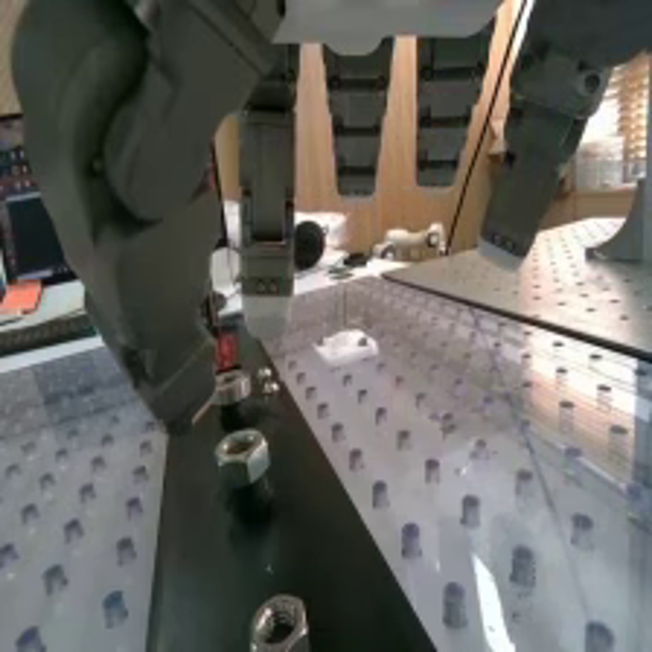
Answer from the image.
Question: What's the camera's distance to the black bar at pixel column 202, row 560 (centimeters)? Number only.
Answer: 13.3

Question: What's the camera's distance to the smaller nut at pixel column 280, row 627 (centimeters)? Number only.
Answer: 9.2

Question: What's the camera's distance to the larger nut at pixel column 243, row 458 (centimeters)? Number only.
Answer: 14.3

